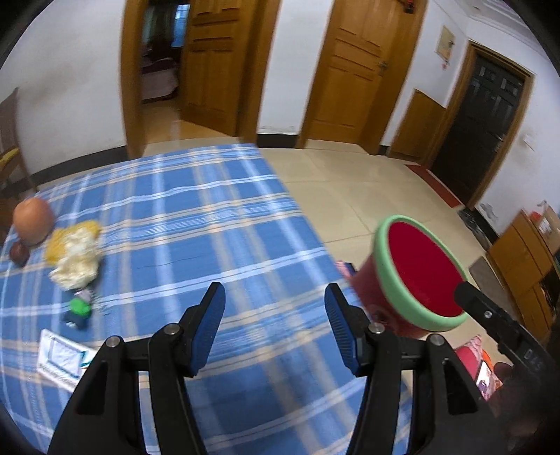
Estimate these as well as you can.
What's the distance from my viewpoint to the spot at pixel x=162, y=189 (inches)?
10.9 in or so.
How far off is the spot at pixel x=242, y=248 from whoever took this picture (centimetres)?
The camera is 23.6 cm from the spot at pixel x=242, y=248.
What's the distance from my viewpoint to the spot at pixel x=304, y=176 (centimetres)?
I'd estimate 141.8 cm.
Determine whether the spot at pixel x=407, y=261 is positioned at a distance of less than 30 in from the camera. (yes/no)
yes
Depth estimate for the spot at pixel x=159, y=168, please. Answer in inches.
That's 12.3 in.
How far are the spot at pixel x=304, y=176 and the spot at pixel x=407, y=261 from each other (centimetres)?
Roughly 108.3 cm.
